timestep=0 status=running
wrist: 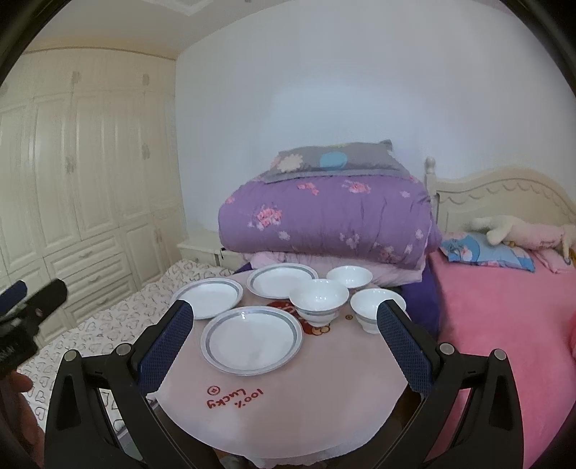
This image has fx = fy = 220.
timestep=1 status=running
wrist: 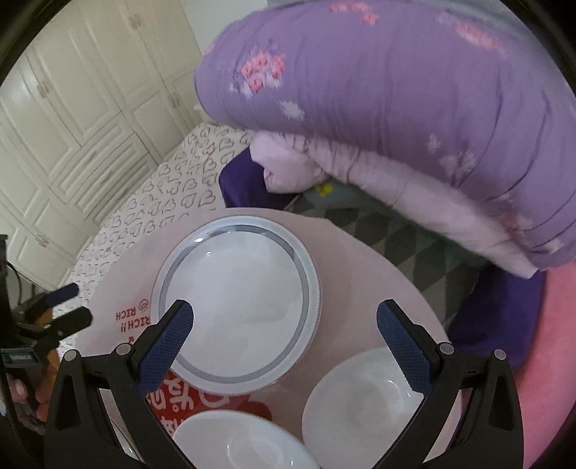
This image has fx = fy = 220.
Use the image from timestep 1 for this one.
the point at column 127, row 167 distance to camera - 125.4 cm.
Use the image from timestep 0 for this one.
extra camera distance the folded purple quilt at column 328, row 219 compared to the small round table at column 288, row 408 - 55.1 cm.
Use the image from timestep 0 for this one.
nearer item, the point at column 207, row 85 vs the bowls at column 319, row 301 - The bowls at column 319, row 301.
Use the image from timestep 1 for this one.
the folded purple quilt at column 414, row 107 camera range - 20.7 cm.
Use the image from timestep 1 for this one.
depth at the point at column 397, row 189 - 40.6 cm.
